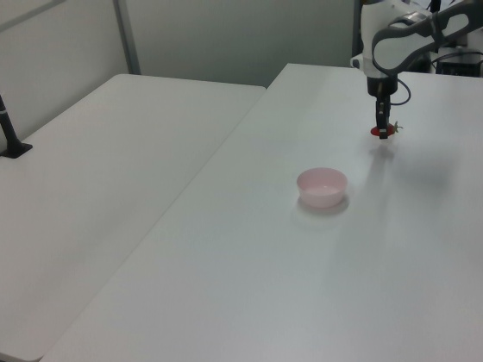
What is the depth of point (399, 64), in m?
1.12
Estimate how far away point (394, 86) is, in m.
1.29
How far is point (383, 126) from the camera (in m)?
1.34
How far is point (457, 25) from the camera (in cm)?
101.4
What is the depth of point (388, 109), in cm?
133.5
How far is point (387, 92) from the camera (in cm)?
129.6
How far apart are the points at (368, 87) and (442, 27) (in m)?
0.30
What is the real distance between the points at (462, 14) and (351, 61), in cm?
36.8
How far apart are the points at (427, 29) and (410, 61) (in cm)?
7.7
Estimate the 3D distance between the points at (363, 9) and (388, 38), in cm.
14.0
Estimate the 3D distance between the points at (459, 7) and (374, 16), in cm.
22.5
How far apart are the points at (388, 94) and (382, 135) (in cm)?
11.8
